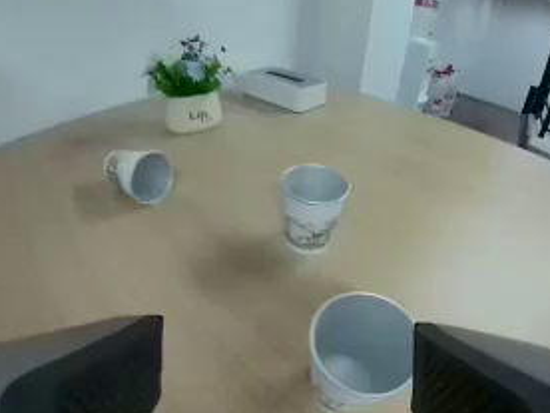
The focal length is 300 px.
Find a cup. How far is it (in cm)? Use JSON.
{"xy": [313, 190], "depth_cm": 35.3}
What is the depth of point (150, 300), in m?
0.285
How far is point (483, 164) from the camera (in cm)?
56.2
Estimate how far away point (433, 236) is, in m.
0.383
